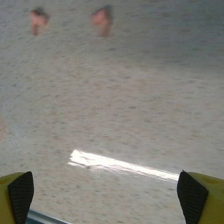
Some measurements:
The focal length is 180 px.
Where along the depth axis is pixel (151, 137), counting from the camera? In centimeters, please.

22.3 cm

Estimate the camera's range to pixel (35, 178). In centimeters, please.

27.2 cm

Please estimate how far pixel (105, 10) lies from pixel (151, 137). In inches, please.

6.2 in

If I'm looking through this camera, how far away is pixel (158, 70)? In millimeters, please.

212 mm

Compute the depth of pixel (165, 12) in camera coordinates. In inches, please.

8.0 in

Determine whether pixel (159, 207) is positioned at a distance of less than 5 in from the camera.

no

